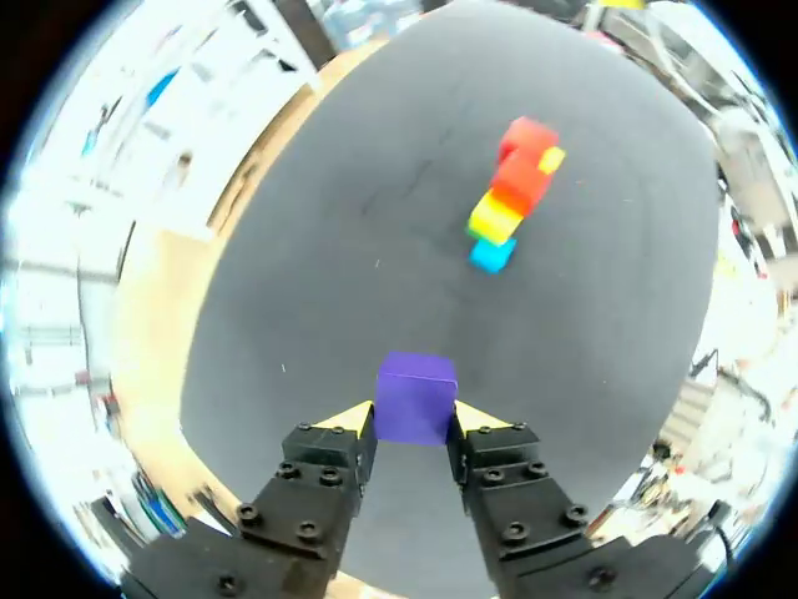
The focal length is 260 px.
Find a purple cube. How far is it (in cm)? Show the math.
Pixel: (417, 383)
Edges: (376, 394), (453, 403)
Span in pixels = sqrt((453 - 376)^2 + (403 - 394)^2) = 78 px
Real span: about 3.0 cm
Depth = focal length * real span / span in pixels = 260 * 3.0 / 78 = 10.0 cm
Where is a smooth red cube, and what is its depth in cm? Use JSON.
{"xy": [528, 136], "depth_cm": 13.7}
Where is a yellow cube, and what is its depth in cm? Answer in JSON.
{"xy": [494, 221], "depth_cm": 16.9}
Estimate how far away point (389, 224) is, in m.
0.274
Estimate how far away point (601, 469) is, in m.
0.219
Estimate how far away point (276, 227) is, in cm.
29.6
